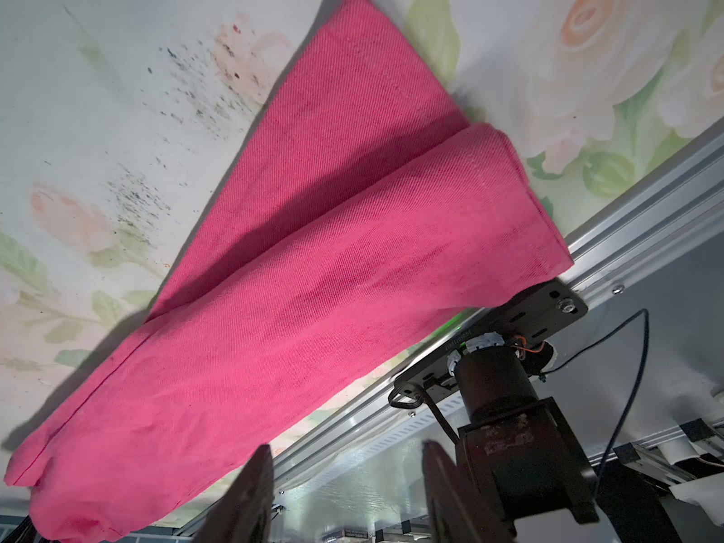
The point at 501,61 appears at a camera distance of 17.2 centimeters.
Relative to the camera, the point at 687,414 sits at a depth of 48.6 centimeters.
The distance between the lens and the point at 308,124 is 17.3 centimeters.
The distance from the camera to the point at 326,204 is 20.9 centimeters.
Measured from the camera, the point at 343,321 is 27.8 centimeters away.
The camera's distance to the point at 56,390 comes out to 30.7 centimeters.
